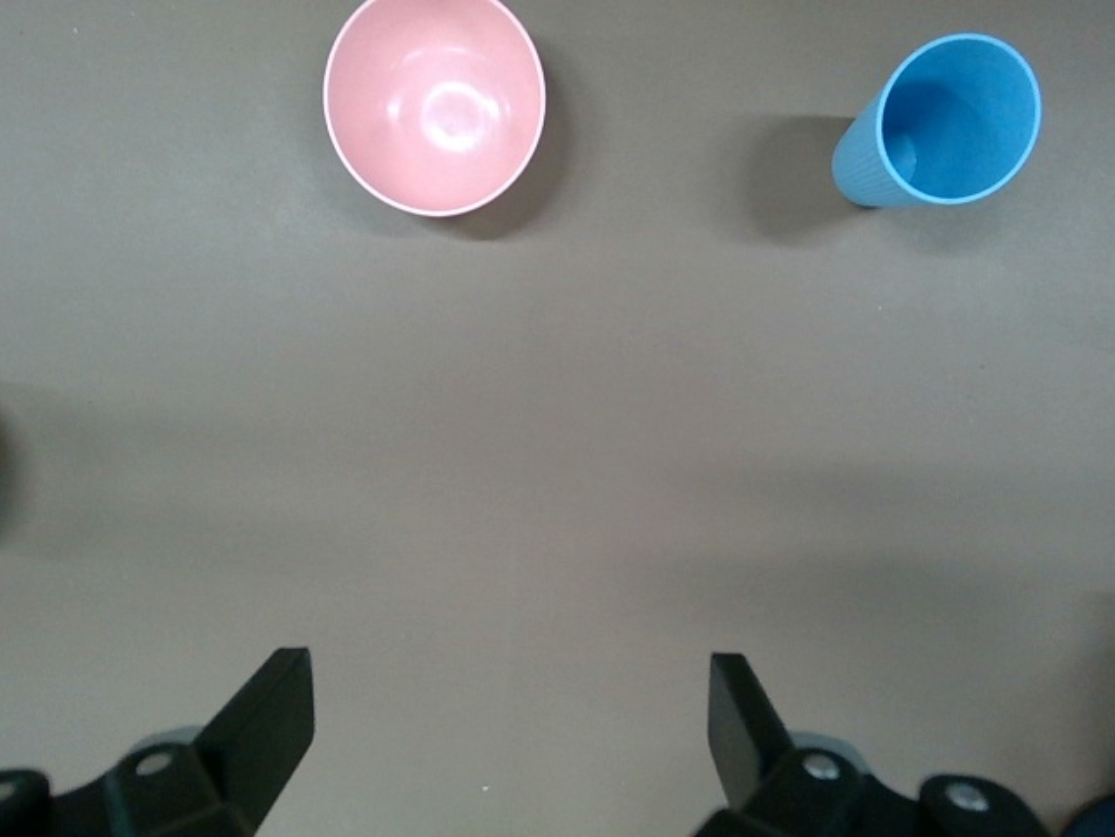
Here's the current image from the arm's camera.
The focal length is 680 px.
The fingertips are 32.8 centimeters off the table.
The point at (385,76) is 2.0 centimeters above the table.
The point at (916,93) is 4.2 centimeters above the table.
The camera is 47.9 centimeters above the table.
